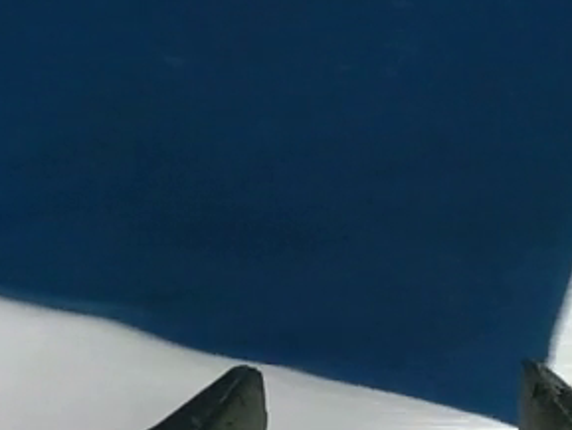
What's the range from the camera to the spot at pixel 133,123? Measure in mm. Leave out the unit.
215
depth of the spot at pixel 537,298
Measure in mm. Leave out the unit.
207
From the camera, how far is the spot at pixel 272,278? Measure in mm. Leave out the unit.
216
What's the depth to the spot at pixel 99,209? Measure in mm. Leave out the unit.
219
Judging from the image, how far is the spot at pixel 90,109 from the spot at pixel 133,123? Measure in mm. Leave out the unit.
12
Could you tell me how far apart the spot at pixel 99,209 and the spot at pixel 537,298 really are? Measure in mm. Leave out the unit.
122
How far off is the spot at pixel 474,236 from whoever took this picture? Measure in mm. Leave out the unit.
207
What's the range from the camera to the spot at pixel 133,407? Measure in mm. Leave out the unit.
227
